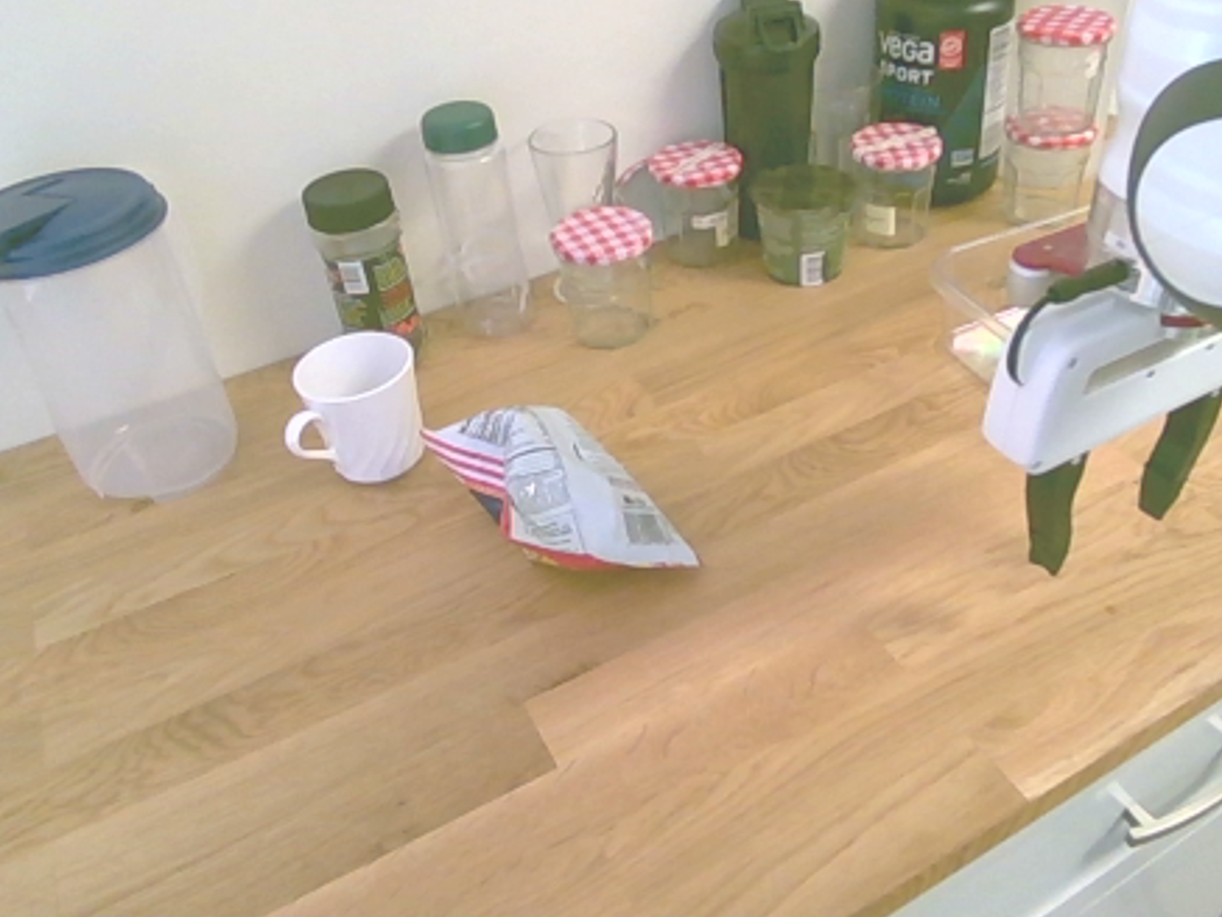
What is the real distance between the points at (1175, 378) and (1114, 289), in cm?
7.2
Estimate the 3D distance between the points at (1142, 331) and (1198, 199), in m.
0.16
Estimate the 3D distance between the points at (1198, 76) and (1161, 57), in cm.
8.9
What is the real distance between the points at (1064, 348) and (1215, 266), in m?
0.12
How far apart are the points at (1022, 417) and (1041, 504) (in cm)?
9.3
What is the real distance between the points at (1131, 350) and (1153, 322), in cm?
1.7
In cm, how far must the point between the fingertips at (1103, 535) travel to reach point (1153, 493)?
4.2
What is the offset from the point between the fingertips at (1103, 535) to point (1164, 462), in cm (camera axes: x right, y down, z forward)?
3.4, -4.2, -0.3
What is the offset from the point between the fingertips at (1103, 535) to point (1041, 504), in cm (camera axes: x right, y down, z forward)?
-5.0, -2.2, -4.5
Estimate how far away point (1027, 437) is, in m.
0.52
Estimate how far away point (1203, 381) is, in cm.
57.1
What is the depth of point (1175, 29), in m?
0.45
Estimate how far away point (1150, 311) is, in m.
0.52
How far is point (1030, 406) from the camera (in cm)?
51.2
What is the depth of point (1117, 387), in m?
0.53
